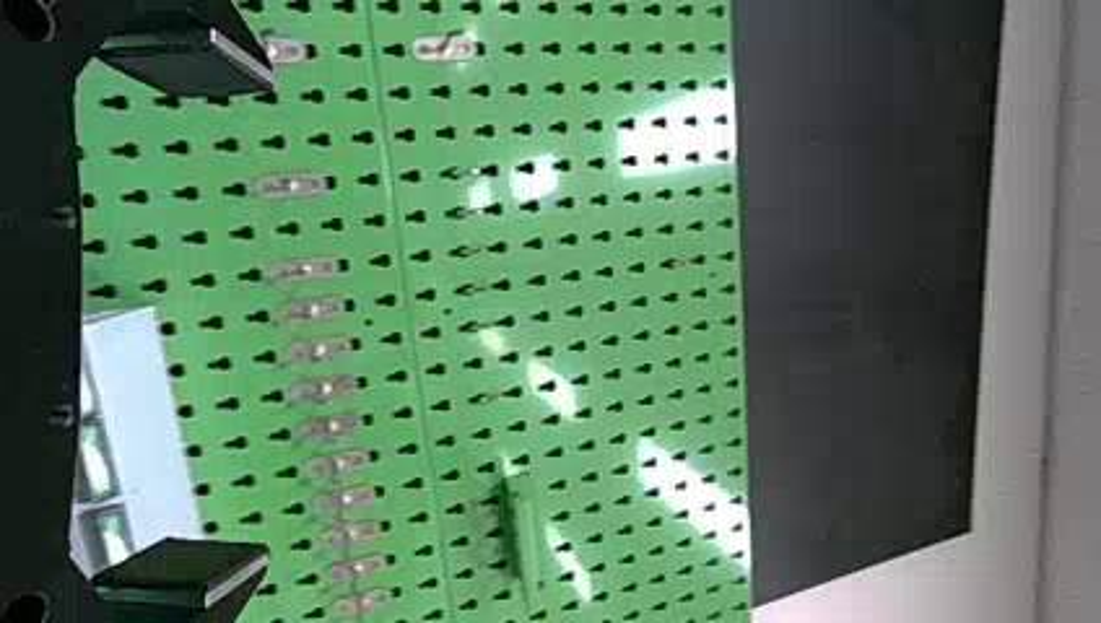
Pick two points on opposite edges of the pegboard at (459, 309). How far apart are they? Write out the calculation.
Physical span ≈ 76.2 cm
Endpoints: (158, 312), (737, 308)
Apparent span = √((737 − 158)² + (312 − 308)²) = 579 px
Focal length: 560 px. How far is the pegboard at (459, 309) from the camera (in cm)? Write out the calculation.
Depth = focal length × physical span ÷ apparent span = 560 × 76.2 ÷ 579 = 73.7 cm
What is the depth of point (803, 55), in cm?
89.0
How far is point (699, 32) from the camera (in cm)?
77.2
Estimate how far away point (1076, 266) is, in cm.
115.7
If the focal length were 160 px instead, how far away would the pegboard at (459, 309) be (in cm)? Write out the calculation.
Depth = focal length × physical span ÷ apparent span = 160 × 76.2 ÷ 579 = 21.1 cm
